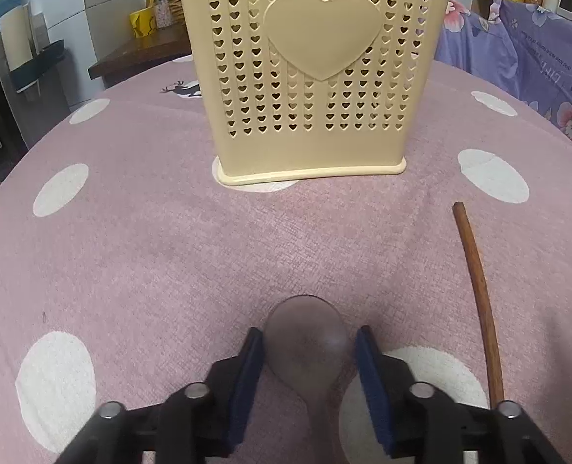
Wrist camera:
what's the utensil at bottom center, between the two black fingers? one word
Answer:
Spoon
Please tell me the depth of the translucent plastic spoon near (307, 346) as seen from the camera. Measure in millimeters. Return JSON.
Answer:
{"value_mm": 112}
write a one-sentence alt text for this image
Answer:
A black gripper reaches over a spotted cloth toward a clear spoon, with a brown stick to the right and a cream perforated holder behind.
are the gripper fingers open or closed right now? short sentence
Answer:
The gripper fingers are open.
